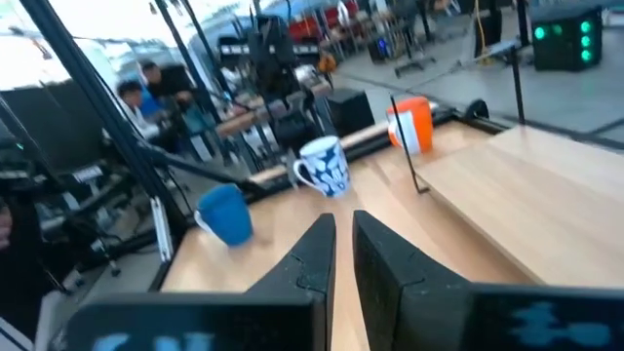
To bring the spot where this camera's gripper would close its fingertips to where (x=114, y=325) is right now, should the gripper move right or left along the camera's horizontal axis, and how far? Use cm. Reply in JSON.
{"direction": "left", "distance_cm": 3.3}

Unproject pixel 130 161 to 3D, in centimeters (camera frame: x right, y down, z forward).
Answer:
(-42.6, -3.6, 73.8)

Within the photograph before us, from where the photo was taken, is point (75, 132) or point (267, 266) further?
point (75, 132)

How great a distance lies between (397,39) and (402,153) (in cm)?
467.7

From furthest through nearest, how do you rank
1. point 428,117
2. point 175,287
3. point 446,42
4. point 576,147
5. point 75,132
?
1. point 446,42
2. point 75,132
3. point 428,117
4. point 175,287
5. point 576,147

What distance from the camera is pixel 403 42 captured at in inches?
188.31

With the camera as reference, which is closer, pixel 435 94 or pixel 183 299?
pixel 183 299

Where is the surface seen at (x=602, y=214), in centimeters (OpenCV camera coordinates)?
(29.0, 3.7, 31.3)

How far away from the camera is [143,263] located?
72.2 centimetres

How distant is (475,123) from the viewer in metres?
0.69

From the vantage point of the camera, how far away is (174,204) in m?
0.79

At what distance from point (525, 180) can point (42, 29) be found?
36.16 inches

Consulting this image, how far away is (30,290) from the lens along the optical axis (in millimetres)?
2534

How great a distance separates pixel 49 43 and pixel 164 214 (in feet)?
1.41

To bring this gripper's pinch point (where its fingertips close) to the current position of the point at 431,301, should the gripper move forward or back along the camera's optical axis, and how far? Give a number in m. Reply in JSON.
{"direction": "back", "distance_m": 0.056}

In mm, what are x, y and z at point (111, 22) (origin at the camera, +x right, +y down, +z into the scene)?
(-2387, -1834, 3731)

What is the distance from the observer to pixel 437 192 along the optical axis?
460 mm

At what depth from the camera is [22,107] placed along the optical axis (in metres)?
3.15

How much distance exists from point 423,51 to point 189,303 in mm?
5367

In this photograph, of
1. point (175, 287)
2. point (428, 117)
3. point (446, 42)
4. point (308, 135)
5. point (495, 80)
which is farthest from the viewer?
point (446, 42)

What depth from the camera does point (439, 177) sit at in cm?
48.7

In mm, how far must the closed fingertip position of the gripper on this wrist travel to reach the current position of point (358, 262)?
17

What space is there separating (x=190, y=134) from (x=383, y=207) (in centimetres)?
202.7

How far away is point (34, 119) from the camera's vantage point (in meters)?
3.22

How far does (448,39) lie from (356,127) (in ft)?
11.52

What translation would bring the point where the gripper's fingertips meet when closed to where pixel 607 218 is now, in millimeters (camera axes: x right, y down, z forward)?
(279, 23, 197)

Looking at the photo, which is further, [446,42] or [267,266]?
[446,42]
